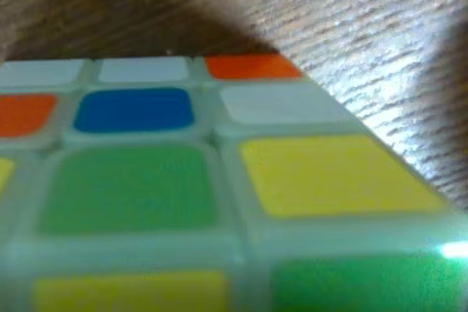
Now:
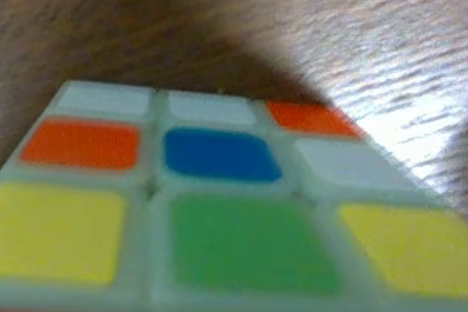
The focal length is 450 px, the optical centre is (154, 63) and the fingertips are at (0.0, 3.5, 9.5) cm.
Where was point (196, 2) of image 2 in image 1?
out of view
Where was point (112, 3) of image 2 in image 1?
out of view
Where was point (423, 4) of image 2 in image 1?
out of view
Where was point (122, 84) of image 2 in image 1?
[58, 59]
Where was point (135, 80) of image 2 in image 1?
[79, 50]
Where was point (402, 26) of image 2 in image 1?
out of view
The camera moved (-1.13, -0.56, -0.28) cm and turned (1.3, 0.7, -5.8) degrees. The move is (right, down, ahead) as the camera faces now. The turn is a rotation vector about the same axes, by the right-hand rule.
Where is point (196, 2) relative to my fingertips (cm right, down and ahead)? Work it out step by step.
Match in image 1: out of view, so can't triangulate
Depth by eye ≈ 8.6 cm
Right of the camera = (x - centre x) × depth / focal length = (196 - 154) × 8.6 / 450 = 0.8 cm
Down from the camera = (y - centre y) × depth / focal length = (2 - 63) × 8.6 / 450 = -1.2 cm
Offset = (right, down, depth) - fingertips = (0.8, -1.2, 8.6) - (0.0, 3.5, 9.5) = (0.8, -4.7, -0.9) cm
Between the fingers? no
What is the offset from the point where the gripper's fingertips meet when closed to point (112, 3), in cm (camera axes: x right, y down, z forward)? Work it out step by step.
Match in image 1: out of view, so can't triangulate
Depth by eye ≈ 8.6 cm
Right of the camera = (x - centre x) × depth / focal length = (112 - 154) × 8.6 / 450 = -0.8 cm
Down from the camera = (y - centre y) × depth / focal length = (3 - 63) × 8.6 / 450 = -1.1 cm
Offset = (right, down, depth) - fingertips = (-0.8, -1.1, 8.6) - (0.0, 3.5, 9.5) = (-0.8, -4.6, -0.9) cm
Between the fingers? no
